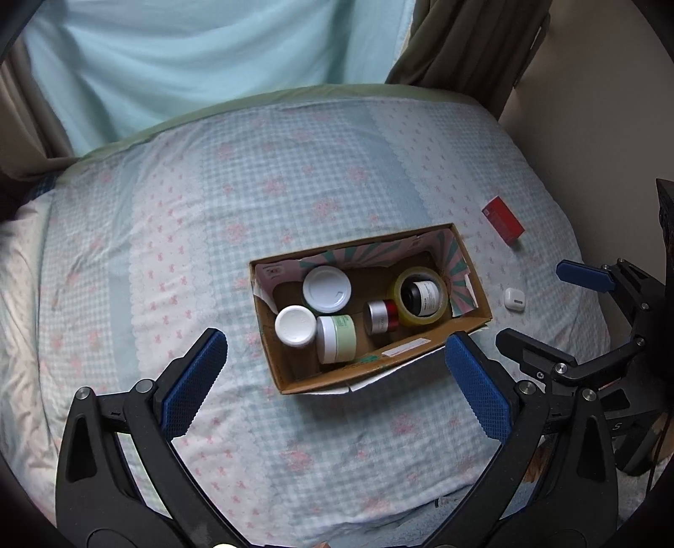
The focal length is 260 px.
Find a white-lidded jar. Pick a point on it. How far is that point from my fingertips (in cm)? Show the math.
Where the fingertips would meet: at (336, 325), depth: about 13.1 cm
White-lidded jar: at (295, 322), depth: about 28.5 cm
Ahead = object depth - fingertip depth = 28.5 - 13.1 = 15.4 cm
Right of the fingertips: about -4.6 cm
Down from the fingertips: about 3.8 cm
Total distance = sqrt(ahead^2 + right^2 + down^2) = sqrt(15.4^2 + (-4.6)^2 + 3.8^2) = 16.5 cm
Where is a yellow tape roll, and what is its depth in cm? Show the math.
Location: (417, 272)
Opposite edges: (406, 269), (431, 323)
Size in the image = sqrt((431 - 406)^2 + (323 - 269)^2) = 60 px
Actual size: about 9.3 cm
Distance from the camera = focal length * actual size / size in the image = 260 * 9.3 / 60 = 40.3 cm
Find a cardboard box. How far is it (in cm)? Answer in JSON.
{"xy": [295, 369], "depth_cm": 35.4}
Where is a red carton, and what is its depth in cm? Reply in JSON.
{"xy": [497, 212], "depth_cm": 47.7}
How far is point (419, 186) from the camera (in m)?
0.511
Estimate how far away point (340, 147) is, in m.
0.526
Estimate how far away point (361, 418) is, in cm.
33.6
